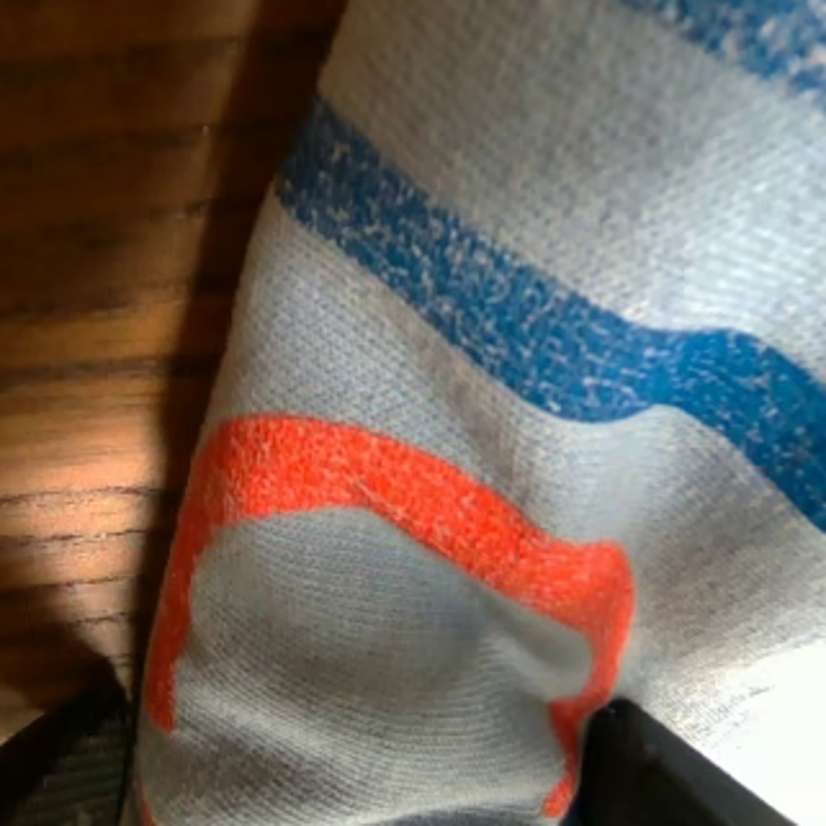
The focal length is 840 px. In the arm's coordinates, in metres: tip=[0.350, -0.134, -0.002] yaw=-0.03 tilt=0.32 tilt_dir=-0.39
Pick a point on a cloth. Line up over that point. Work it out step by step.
Cloth: at (690, 436)
Where the gripper would land: (349, 733)
Error right in the picture ≈ 0.030 m
Error up in the picture ≈ 0.040 m
Picture right, in the arm's axes = (cos(yaw), sin(yaw)) = (cos(-0.03), sin(-0.03)) = (1.000, -0.030)
Picture up, in the arm's axes = (-sin(yaw), cos(yaw)) = (0.030, 1.000)
Move = error right × picture right + error up × picture up = 0.030 × (1.000, -0.030) + 0.040 × (0.030, 1.000) = (0.031, 0.039) m
Target = tip + move = (0.350, -0.134) + (0.031, 0.039) = (0.381, -0.095) m
Length of the move = √(0.031² + 0.039²) = 0.050 m
Already lined up (within 0.02 m)? 0.050 ≥ 0.02, so no
